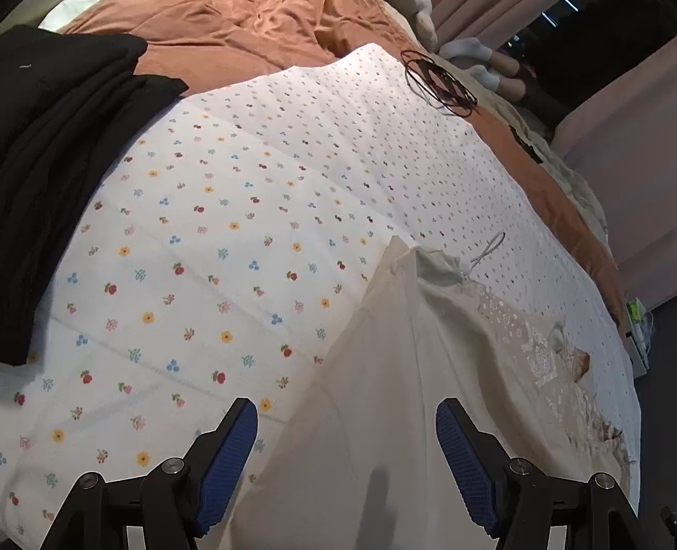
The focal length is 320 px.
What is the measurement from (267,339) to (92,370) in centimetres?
10.8

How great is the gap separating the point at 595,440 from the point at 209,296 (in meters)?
0.60

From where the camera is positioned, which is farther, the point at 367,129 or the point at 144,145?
the point at 367,129

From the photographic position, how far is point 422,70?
0.62 metres

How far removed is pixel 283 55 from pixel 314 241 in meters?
0.42

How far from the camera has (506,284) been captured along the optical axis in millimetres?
404

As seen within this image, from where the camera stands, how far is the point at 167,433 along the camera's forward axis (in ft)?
0.42

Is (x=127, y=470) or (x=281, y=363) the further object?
(x=281, y=363)

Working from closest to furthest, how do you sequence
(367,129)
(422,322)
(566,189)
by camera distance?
1. (422,322)
2. (367,129)
3. (566,189)

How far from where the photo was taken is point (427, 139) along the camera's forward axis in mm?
557

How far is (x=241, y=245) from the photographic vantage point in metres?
0.21

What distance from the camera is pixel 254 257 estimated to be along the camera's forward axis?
8.35 inches

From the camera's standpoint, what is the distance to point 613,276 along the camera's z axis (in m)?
0.74

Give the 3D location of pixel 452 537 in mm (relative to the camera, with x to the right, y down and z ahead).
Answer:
(80, 179, 151)

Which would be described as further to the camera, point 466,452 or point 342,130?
point 342,130

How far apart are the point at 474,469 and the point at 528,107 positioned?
1615 millimetres

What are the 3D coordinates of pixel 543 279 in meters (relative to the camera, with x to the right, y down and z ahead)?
(0.388, -0.004, 0.506)

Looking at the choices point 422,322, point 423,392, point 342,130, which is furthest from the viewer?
point 342,130

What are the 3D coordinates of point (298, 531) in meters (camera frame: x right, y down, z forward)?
(-0.022, 0.134, 0.124)

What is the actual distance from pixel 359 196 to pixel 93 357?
0.28m

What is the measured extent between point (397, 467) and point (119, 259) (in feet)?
0.70

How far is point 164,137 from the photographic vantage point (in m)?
0.24

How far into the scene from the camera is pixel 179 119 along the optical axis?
260 mm
